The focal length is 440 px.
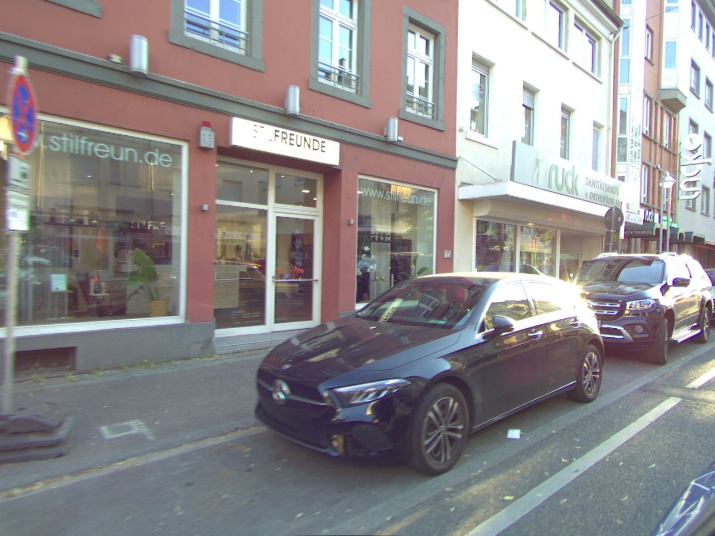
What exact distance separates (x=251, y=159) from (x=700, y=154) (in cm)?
2797

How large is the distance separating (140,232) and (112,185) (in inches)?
48.7

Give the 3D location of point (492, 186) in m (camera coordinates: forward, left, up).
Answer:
(9.84, -2.98, 1.73)

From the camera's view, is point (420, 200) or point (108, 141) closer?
point (108, 141)

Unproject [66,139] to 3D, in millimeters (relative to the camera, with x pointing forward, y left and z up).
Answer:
(5998, 4000, 1707)

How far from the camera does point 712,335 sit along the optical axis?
30.9 feet

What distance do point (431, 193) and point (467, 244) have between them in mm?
1461

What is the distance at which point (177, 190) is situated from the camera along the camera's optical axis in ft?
21.5

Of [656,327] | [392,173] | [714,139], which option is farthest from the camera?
[714,139]

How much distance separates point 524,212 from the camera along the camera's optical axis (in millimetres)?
11531

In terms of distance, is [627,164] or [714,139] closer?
[627,164]

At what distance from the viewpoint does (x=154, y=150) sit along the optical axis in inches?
271

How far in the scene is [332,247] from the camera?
8.34 meters

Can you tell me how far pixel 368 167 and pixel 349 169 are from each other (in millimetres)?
495

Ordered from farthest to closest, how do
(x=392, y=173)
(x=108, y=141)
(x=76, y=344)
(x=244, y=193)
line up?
(x=244, y=193) → (x=392, y=173) → (x=108, y=141) → (x=76, y=344)

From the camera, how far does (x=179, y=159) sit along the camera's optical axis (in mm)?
6453

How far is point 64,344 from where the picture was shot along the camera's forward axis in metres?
5.26

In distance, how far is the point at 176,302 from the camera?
259 inches

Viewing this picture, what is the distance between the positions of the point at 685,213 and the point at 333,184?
23.1m

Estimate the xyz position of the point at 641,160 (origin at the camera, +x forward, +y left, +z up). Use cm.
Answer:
(1743, -1102, 402)

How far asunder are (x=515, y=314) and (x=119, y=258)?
780 cm

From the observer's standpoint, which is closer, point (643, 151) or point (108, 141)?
point (108, 141)

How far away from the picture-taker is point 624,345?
284 inches
